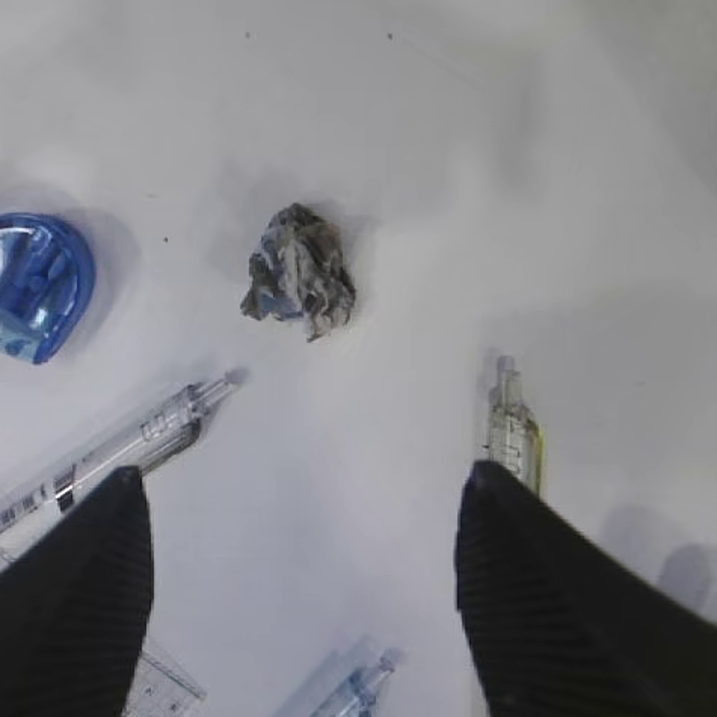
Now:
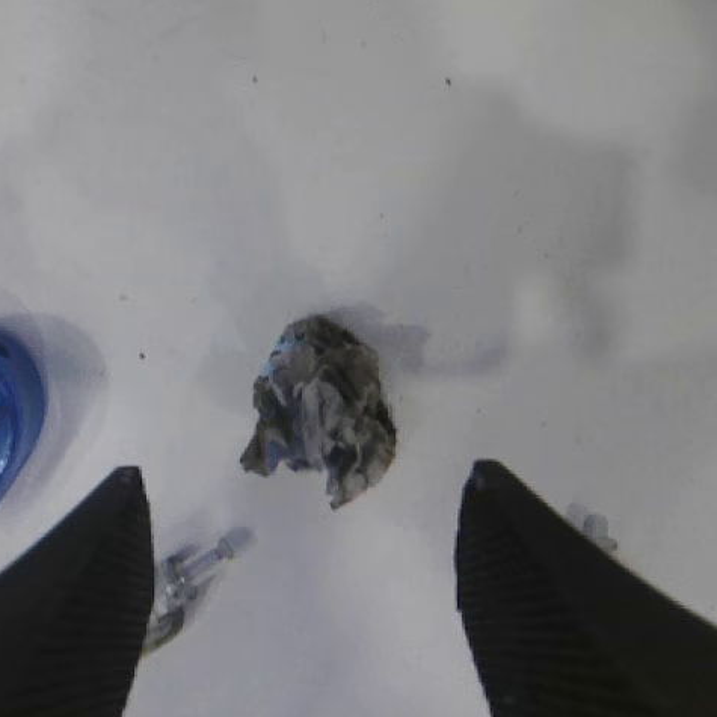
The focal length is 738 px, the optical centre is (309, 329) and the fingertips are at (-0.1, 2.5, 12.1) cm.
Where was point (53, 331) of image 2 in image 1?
[100, 220]
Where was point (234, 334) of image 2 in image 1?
[234, 223]
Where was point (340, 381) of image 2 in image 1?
[311, 247]
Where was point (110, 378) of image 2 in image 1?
[143, 255]
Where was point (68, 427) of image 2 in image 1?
[112, 292]
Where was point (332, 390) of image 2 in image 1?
[306, 251]
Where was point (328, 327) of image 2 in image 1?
[303, 212]
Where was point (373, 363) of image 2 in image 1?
[336, 235]
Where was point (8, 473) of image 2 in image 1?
[71, 317]
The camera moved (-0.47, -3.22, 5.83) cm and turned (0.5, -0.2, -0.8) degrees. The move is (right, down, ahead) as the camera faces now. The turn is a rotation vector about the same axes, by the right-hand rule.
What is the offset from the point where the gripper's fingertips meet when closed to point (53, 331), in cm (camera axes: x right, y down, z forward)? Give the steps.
Same point in image 1: (100, 220)
Lens distortion: small
With the camera's turn undone = (100, 220) rotated by (-0.5, 0.2, 0.8) degrees = (105, 224)
Parallax in y = 224 − 331 = -107 px
Pixels from centre = 224 − 329 = -105 px
Depth = (focal length × move down − pixels from centre × move ahead) ÷ parallax = (738 × (-3.22) − (-105) × 5.83) ÷ (-107) = (-2376.36 − (-612.15)) ÷ (-107) = -1764.21 ÷ (-107) = 16.5 cm
Right of the camera = (x − centre x) × depth ÷ focal length = (53 − 309) × 16.5 ÷ 738 = -5.7 cm
Down from the camera = (y − centre y) × depth ÷ focal length = (331 − 329) × 16.5 ÷ 738 = 0.0 cm
Offset = (right, down, depth) − fingertips = (-5.7, 0.0, 16.5) − (-0.1, 2.5, 12.1) = (-5.6, -2.5, 4.4) cm
Between the fingers? no
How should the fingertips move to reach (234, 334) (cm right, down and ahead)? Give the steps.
Same point in image 1: (234, 223)
Lens distortion: small
With the camera's turn undone = (234, 223) rotated by (-0.5, 0.2, 0.8) degrees = (238, 229)
Parallax in y = 229 − 334 = -105 px
Pixels from centre = 229 − 329 = -100 px
Depth = (focal length × move down − pixels from centre × move ahead) ÷ parallax = (738 × (-3.22) − (-100) × 5.83) ÷ (-105) = (-2376.36 − (-583)) ÷ (-105) = -1793.36 ÷ (-105) = 17.1 cm
Right of the camera = (x − centre x) × depth ÷ focal length = (234 − 309) × 17.1 ÷ 738 = -1.7 cm
Down from the camera = (y − centre y) × depth ÷ focal length = (334 − 329) × 17.1 ÷ 738 = 0.1 cm
Offset = (right, down, depth) − fingertips = (-1.7, 0.1, 17.1) − (-0.1, 2.5, 12.1) = (-1.6, -2.4, 5.0) cm
Between the fingers? no
